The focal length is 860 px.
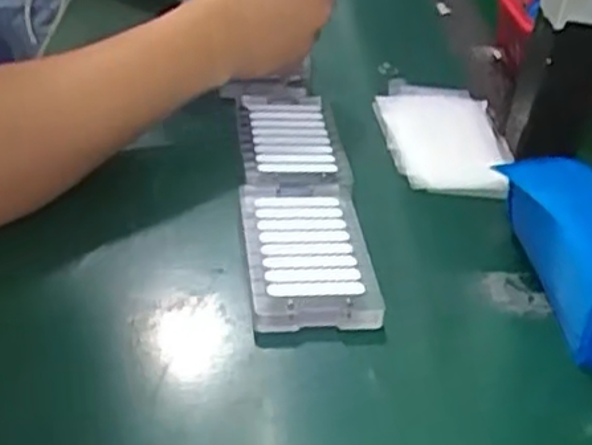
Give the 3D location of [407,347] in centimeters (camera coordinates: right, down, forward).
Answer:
(5.7, 6.4, 43.3)

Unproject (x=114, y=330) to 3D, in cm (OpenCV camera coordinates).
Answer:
(-9.2, 5.5, 43.7)

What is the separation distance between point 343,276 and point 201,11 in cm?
19.3

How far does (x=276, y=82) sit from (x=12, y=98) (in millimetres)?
225

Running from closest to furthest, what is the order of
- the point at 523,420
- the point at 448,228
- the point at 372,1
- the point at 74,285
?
the point at 523,420
the point at 74,285
the point at 448,228
the point at 372,1

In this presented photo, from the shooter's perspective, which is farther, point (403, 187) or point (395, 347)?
point (403, 187)

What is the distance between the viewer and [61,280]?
0.457 metres

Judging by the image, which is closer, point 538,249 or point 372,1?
point 538,249

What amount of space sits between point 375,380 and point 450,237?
0.140 meters

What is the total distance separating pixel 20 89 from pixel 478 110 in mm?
360

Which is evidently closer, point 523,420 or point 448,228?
point 523,420

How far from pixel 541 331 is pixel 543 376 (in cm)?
3.5

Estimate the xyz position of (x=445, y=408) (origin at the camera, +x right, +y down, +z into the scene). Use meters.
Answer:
(0.070, 0.087, 0.399)

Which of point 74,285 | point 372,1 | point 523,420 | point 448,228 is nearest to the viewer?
point 523,420

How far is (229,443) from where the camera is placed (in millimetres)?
381

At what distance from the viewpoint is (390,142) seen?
1.999 feet

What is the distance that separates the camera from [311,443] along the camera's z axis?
38.1 cm

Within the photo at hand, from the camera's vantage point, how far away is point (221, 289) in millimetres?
455

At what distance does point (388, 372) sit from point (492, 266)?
0.120 m

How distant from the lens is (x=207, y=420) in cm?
39.5

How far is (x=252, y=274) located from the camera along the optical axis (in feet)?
1.515

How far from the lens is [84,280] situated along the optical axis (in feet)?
1.507

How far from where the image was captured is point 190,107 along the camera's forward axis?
0.585m
